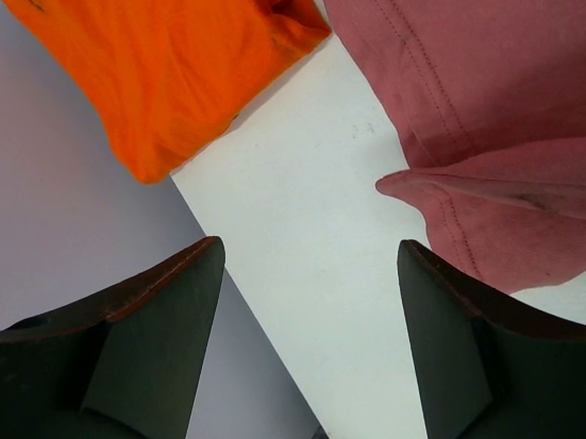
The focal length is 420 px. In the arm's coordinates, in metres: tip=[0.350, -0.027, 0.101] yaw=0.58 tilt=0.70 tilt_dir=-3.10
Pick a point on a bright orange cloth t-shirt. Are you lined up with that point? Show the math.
Bright orange cloth t-shirt: at (170, 29)
Where the gripper would land if it went straight down: (396, 175)
Gap right in the picture ≈ -0.163 m
Gap up in the picture ≈ 0.049 m
Picture right, in the arm's axes = (cos(yaw), sin(yaw)) = (cos(0.58), sin(0.58)) = (0.836, 0.548)
Picture up, in the arm's axes = (-sin(yaw), cos(yaw)) = (-0.548, 0.836)
Move = gap right * picture right + gap up * picture up = -0.163 * (0.836, 0.548) + 0.049 * (-0.548, 0.836) = (-0.163, -0.048) m
Goal = tip + move = (0.350, -0.027) + (-0.163, -0.048) = (0.187, -0.075) m
Length of the move = sqrt((-0.163)^2 + (-0.048)^2) = 0.170 m
Lined up (within 0.02 m)? 0.170 >= 0.02, so no
